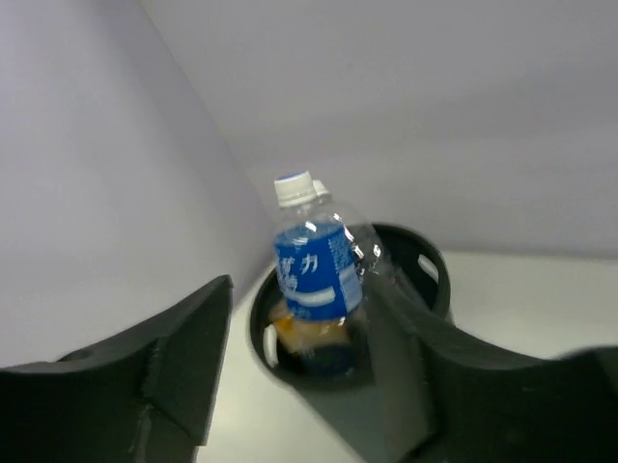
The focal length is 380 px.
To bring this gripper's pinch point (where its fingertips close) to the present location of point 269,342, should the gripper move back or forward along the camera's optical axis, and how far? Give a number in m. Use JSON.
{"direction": "forward", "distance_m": 0.219}

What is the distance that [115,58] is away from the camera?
637 mm

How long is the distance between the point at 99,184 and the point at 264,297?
0.402 meters

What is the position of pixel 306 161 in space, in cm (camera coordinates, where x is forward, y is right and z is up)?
(72.4, -0.8, 13.8)

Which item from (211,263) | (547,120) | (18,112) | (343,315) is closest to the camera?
(343,315)

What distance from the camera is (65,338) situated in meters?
0.593

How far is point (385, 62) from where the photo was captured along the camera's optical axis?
0.521 meters

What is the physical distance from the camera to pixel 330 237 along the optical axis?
29.8 cm

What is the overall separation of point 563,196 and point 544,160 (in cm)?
6.2

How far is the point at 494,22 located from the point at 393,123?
18.7 centimetres

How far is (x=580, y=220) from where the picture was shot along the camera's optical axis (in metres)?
0.531

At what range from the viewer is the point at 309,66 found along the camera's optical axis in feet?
1.917

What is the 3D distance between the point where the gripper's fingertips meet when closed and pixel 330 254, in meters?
0.152

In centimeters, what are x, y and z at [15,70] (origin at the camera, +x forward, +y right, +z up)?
(53.2, -41.6, 23.1)

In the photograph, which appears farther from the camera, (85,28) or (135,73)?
(135,73)

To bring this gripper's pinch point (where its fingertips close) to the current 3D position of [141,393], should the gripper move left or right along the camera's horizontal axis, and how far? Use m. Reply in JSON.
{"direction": "left", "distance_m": 0.027}

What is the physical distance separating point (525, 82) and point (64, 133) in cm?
65.1

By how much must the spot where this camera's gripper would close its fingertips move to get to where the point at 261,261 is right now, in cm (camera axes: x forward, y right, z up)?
(77.4, -11.5, -4.7)

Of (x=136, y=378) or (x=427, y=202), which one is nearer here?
(x=136, y=378)

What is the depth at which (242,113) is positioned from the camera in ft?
2.367

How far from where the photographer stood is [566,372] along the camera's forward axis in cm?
3.8

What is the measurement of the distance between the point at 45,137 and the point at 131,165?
0.134m

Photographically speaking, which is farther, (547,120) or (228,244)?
(228,244)

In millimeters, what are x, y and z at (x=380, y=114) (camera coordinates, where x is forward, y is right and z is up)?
(579, 106, 183)

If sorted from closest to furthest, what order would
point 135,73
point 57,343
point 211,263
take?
point 57,343
point 135,73
point 211,263

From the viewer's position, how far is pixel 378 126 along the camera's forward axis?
0.596 meters

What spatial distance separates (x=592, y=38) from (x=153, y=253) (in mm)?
705
